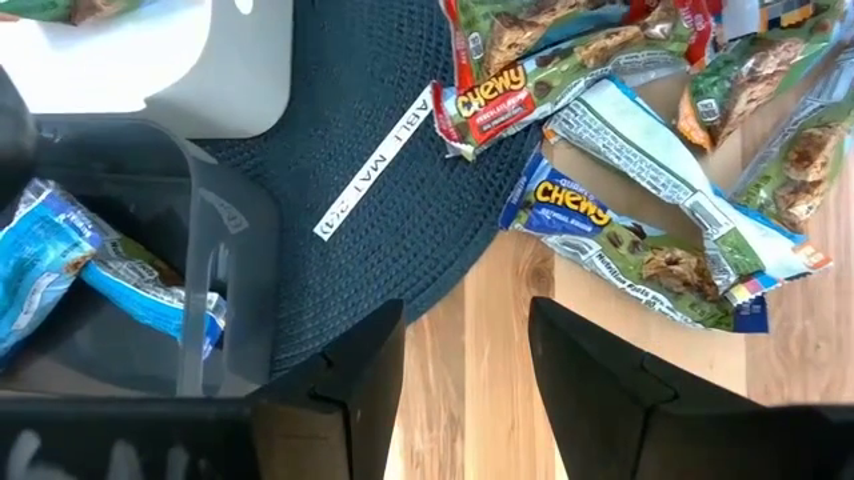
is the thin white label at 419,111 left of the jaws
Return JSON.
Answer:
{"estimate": true}
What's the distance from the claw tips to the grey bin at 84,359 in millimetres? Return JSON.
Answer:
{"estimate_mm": 235}
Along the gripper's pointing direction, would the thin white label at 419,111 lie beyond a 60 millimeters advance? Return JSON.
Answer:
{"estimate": true}
